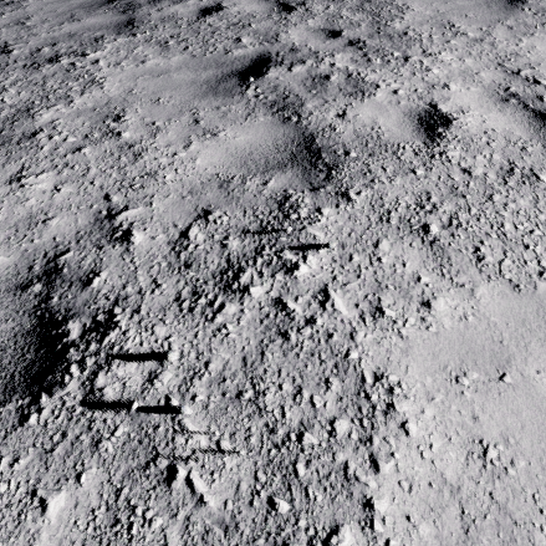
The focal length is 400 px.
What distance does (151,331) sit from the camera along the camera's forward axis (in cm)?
201

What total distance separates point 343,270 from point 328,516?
128 centimetres

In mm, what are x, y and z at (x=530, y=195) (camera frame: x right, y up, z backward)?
(1768, 515, -2714)

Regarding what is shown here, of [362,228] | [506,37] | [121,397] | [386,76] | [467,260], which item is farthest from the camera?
[506,37]

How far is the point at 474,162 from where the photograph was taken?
3.00 m

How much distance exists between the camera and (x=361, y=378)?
69.6 inches

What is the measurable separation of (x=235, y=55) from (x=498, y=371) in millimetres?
4237

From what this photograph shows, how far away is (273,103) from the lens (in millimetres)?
3733

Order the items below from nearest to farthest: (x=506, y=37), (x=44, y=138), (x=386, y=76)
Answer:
(x=44, y=138)
(x=386, y=76)
(x=506, y=37)

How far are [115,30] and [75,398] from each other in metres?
5.31

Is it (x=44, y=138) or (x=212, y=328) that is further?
(x=44, y=138)

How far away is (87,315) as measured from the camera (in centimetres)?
210

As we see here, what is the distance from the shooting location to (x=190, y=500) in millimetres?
1439

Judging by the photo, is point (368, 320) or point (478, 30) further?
point (478, 30)

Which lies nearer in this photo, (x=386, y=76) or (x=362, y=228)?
(x=362, y=228)

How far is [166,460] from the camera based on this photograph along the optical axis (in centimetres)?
155

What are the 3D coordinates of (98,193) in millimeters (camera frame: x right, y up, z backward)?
(-1186, 525, -2862)

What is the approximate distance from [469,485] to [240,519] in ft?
2.90

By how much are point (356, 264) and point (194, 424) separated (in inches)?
48.9

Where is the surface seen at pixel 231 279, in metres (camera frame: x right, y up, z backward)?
(-0.22, -0.05, -2.24)

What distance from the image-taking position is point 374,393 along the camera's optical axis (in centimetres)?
171

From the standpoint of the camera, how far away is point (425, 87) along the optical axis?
12.8 feet

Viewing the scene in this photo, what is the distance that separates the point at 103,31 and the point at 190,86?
7.72 feet
